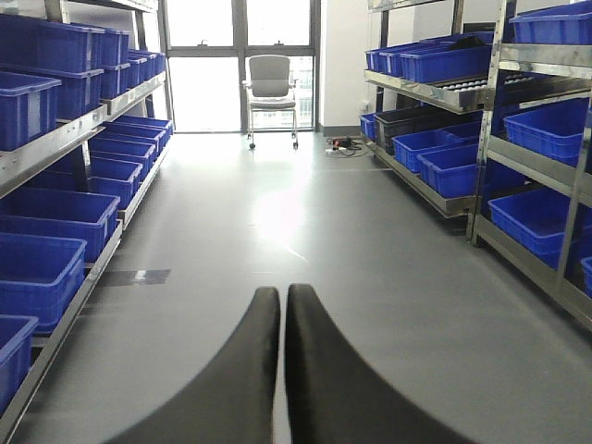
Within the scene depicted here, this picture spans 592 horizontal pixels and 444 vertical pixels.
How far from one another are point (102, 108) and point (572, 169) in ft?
6.022

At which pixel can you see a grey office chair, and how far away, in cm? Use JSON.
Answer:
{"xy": [270, 79], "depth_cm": 472.9}

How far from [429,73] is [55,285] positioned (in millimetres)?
2206

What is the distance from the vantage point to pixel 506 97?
2166 mm

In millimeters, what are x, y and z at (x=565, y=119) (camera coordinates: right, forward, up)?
(1208, 1984, 355)

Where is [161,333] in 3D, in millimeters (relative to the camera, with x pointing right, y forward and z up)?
(-459, 1698, -488)

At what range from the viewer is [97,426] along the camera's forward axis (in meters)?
1.285

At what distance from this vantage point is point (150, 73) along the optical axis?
122.97 inches

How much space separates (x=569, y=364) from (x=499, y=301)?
0.396 metres

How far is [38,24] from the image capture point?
1536 millimetres

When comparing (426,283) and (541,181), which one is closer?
(541,181)

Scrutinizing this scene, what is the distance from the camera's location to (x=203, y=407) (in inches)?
2.58

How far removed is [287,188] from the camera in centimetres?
331.2

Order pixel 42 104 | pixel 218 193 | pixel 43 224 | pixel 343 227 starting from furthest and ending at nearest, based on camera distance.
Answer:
pixel 218 193
pixel 343 227
pixel 43 224
pixel 42 104

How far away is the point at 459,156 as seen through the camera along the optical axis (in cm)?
268.6

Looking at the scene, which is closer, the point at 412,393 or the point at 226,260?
the point at 412,393

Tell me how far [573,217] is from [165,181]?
2.722m

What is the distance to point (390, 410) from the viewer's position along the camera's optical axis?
0.217ft
